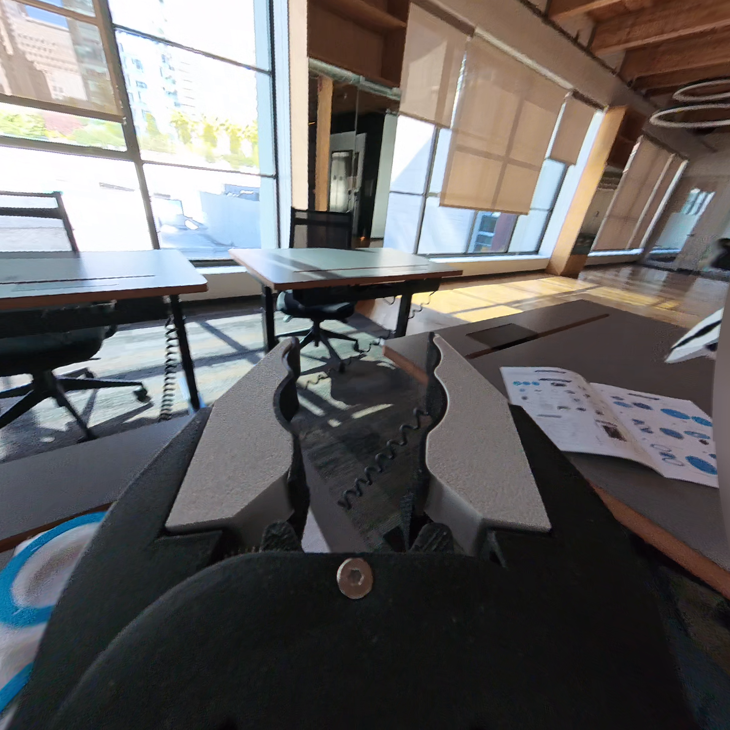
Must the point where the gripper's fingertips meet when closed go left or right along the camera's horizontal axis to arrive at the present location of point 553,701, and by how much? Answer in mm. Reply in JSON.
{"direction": "right", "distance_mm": 24}

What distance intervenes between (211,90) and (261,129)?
0.46m

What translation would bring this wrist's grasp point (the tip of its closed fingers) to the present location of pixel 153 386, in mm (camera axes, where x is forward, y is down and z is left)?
(1677, 145, 1265)

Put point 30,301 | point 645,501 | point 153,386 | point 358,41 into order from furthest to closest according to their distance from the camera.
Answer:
point 358,41
point 153,386
point 30,301
point 645,501

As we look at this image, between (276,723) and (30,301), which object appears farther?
(30,301)

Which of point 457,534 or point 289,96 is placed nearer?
point 457,534

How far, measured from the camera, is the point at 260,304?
321.7 cm

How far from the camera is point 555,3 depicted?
363.2 centimetres

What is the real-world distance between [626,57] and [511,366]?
293.18 inches

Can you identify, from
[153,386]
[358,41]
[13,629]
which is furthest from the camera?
[358,41]

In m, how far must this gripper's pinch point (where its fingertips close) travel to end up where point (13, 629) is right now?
0.45

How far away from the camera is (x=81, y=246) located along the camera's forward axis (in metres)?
2.60

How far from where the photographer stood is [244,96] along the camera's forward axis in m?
2.76

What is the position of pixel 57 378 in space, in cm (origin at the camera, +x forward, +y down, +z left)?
(146.3, 6.3, 146.8)

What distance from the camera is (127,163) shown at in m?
2.52

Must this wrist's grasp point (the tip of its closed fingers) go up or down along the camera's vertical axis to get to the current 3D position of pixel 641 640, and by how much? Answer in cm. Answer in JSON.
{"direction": "down", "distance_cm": 5.6}

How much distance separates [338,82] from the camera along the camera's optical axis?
8.254ft

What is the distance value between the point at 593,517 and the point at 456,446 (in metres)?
0.03

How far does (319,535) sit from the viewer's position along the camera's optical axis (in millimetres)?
412

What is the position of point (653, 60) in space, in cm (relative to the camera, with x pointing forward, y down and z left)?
(457.6, -454.7, -431.4)

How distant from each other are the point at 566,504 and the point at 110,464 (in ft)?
2.06

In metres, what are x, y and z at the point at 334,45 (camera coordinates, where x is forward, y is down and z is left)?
(2.653, -2.768, 0.268)

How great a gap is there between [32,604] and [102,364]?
2.17 meters

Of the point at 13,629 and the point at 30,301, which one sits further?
the point at 30,301

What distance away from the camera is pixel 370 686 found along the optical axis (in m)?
0.04

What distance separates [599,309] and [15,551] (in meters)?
1.77

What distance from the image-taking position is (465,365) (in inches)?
4.32
